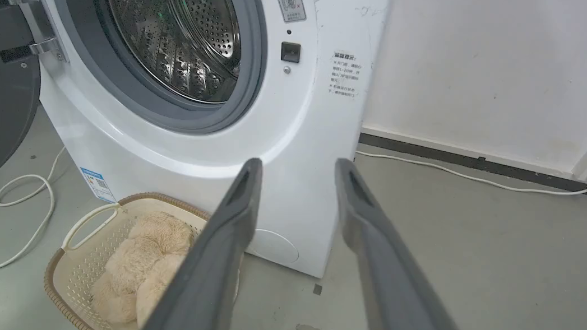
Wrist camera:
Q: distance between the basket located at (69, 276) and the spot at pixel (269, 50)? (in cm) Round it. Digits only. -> 51
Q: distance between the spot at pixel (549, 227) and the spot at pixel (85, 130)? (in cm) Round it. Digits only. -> 114
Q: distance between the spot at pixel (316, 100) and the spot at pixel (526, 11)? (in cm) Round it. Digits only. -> 65
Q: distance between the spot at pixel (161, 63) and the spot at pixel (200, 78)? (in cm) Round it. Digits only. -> 8
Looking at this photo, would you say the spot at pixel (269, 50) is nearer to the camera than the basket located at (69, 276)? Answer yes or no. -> Yes.
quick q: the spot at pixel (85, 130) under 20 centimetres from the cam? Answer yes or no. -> No.
